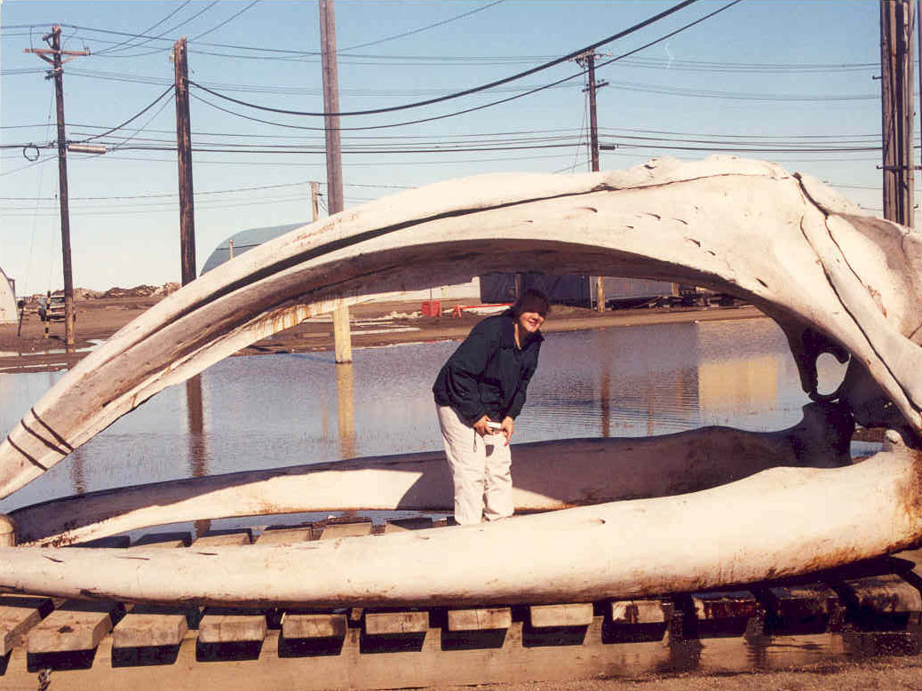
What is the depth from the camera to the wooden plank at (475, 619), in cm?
405.9
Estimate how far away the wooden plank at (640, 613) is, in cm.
413.3
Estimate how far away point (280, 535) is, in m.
5.314
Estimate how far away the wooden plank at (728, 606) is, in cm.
417.6
